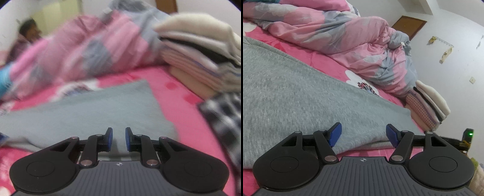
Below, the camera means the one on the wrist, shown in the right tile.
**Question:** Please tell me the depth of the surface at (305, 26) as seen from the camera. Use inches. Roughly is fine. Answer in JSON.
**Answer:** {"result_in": 11}

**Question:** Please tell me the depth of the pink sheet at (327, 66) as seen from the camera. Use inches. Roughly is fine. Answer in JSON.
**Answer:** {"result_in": 14}

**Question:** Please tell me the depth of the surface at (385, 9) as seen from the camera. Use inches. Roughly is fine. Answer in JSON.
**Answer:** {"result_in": 80}

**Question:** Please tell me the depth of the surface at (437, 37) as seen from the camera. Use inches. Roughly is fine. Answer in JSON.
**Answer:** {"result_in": 60}

